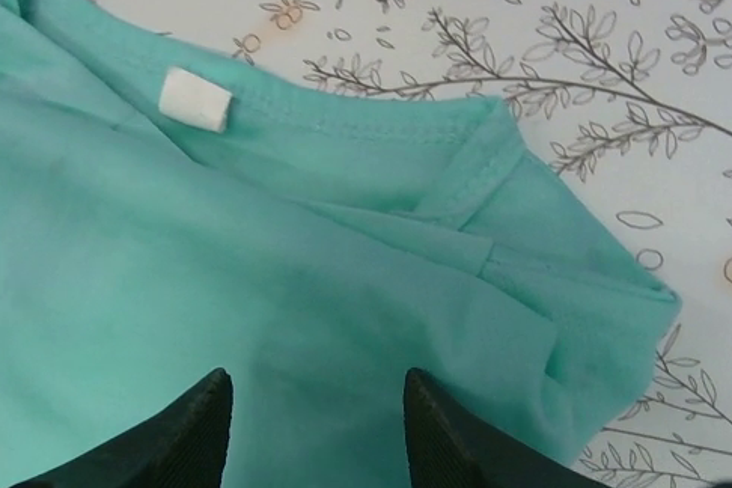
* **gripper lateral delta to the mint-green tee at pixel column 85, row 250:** left by 2.8 in
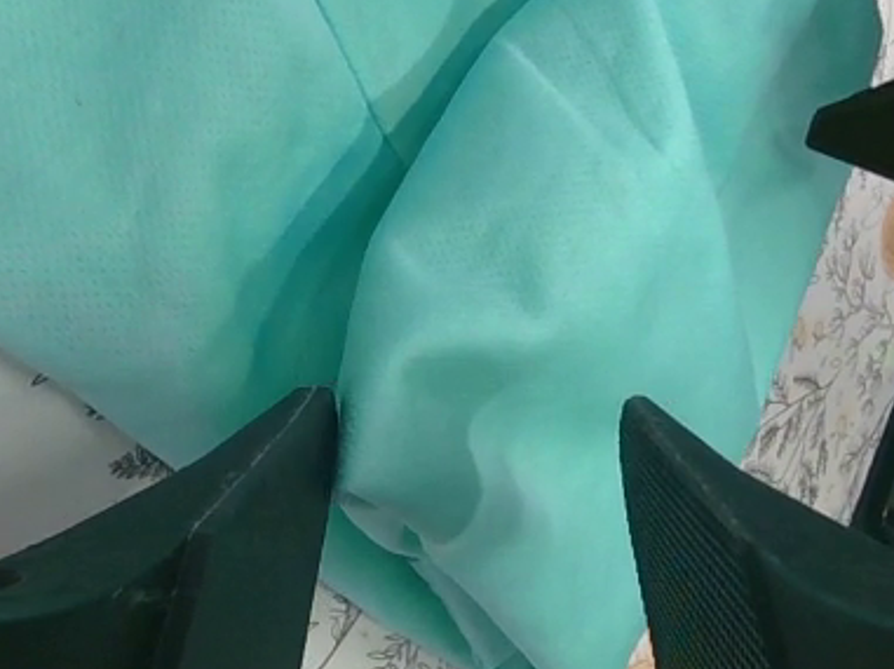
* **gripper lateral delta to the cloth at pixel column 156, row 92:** left by 2.0 in
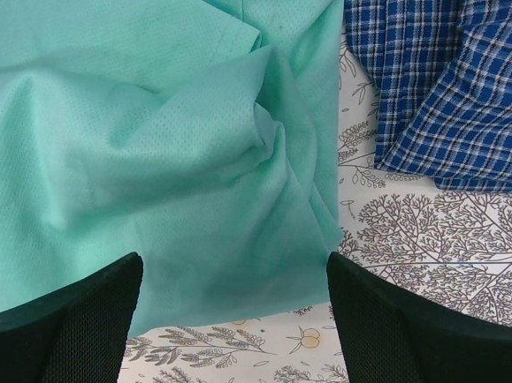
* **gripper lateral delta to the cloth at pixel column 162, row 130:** left by 1.0 in
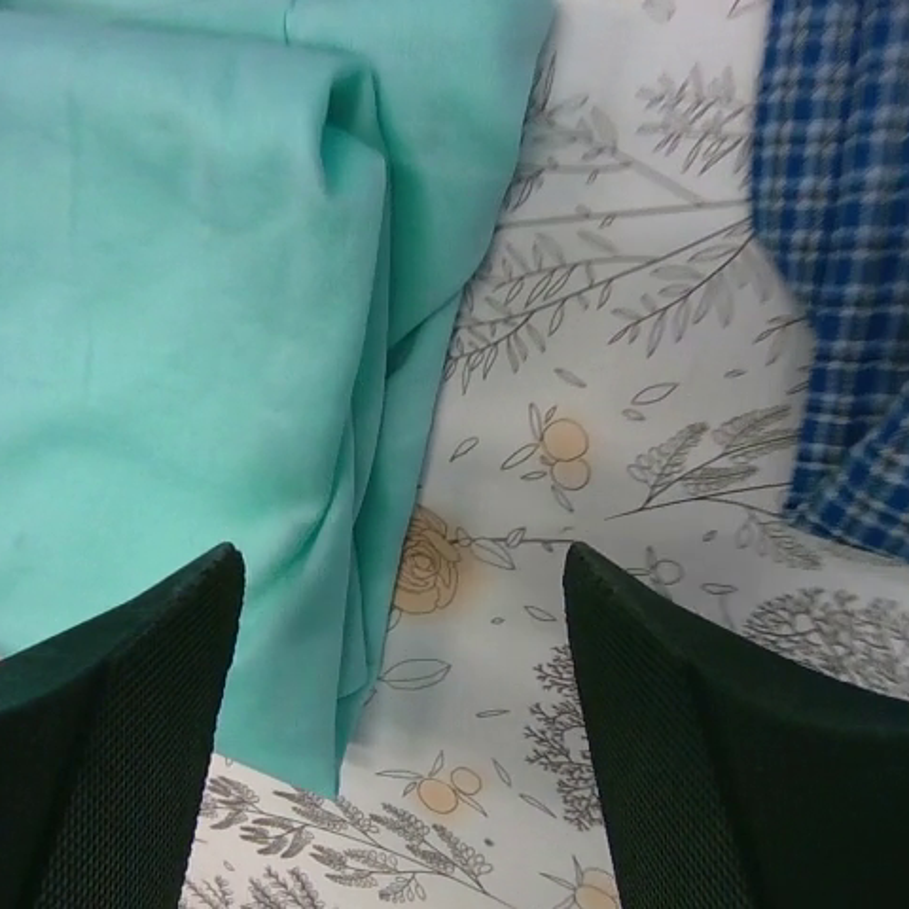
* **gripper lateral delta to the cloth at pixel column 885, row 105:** right by 3.1 in
